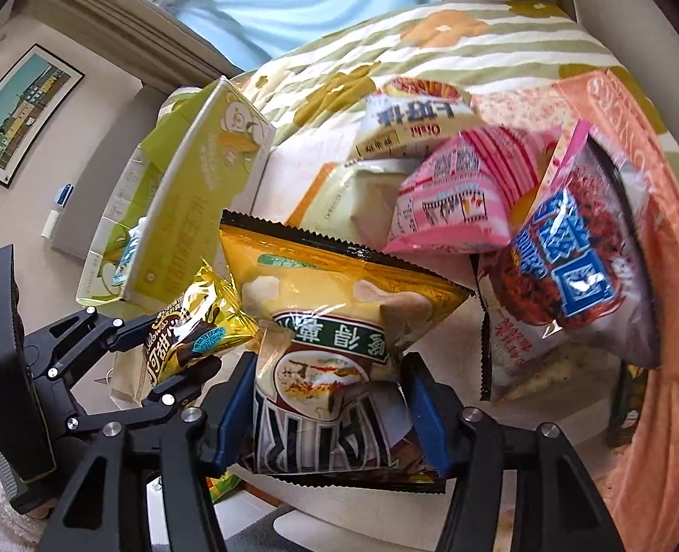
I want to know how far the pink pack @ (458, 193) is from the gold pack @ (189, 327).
~15.8 centimeters
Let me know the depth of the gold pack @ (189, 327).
~14.3 centimeters
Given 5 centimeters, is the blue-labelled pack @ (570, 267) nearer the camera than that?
No
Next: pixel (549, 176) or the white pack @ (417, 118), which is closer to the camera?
Pixel (549, 176)
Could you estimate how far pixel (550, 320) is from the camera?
~9.4 centimeters
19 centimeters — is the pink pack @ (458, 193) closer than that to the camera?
Yes
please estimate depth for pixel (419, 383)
~9.2 centimeters
